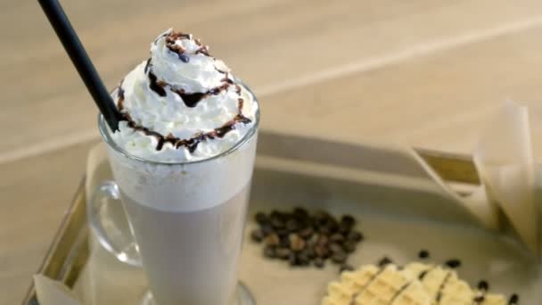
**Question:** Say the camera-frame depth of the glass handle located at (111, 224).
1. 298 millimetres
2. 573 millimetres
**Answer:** 2

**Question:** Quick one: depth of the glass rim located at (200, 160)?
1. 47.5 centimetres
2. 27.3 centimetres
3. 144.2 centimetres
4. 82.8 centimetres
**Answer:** 1

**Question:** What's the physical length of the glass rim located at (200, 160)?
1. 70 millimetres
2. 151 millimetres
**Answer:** 1

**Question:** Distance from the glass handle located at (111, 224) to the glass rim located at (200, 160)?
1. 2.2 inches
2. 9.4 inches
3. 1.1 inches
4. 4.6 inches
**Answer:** 4

